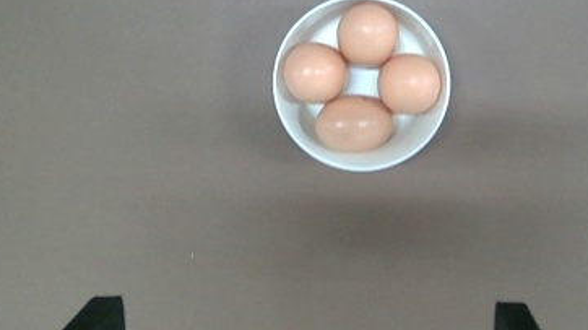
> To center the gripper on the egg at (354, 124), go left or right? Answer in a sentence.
Relative to my fingers, the egg at (354, 124) is on my right.
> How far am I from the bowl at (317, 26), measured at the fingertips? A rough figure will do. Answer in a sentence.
The gap from the gripper tips to the bowl is around 296 mm.
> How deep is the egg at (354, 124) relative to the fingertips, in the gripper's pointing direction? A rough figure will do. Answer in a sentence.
In the gripper's forward direction, the gap from the tips to the egg at (354, 124) measures 269 mm.
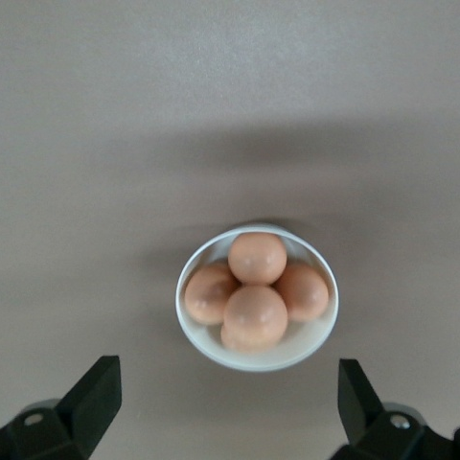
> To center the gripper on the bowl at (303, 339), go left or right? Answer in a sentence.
Relative to my fingers, the bowl is on my right.
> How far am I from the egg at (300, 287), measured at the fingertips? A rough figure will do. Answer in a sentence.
The gap from the gripper tips to the egg at (300, 287) is around 114 mm.
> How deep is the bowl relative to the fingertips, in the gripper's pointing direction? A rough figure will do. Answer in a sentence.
In the gripper's forward direction, the gap from the tips to the bowl measures 126 mm.
